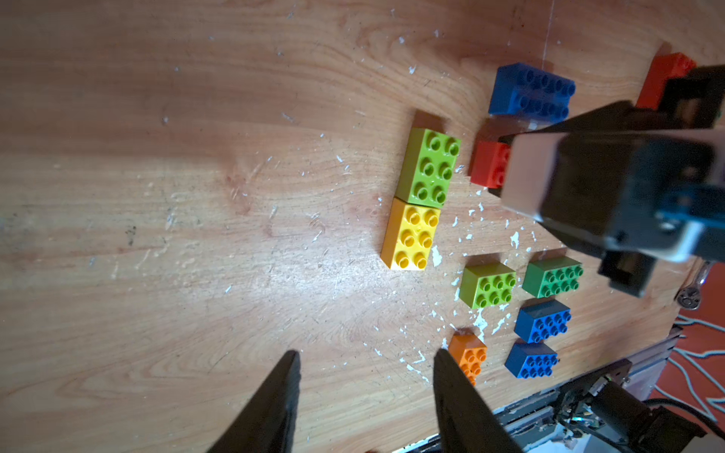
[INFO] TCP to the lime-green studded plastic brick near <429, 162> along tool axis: 4.3 inches.
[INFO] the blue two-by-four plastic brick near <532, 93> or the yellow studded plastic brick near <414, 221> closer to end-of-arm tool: The yellow studded plastic brick.
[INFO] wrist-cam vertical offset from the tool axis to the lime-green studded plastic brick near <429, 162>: Up: 1.7 inches.
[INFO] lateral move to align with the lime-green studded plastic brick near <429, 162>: Right: 1.7 inches.
